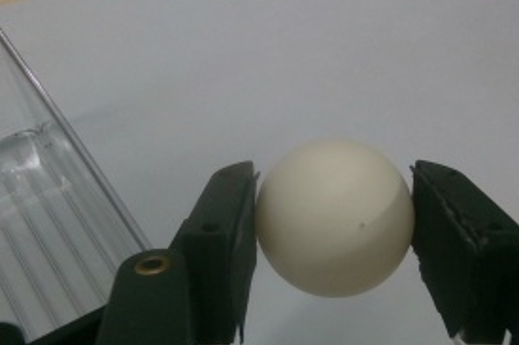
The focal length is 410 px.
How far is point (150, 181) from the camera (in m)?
0.222
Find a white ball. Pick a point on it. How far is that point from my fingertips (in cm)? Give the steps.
Where the fingertips would meet: at (331, 193), depth ≈ 11.2 cm
White ball: at (334, 208), depth ≈ 8.5 cm
Ahead = object depth - fingertip depth = 8.5 - 11.2 = -2.7 cm
Right of the fingertips ≈ -0.2 cm
Down from the fingertips ≈ 0.2 cm
Straight-line distance = √(ahead² + right² + down²) = √((-2.7)² + (-0.2)² + 0.2²) = 2.7 cm
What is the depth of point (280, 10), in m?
0.327
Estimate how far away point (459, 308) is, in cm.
7.6
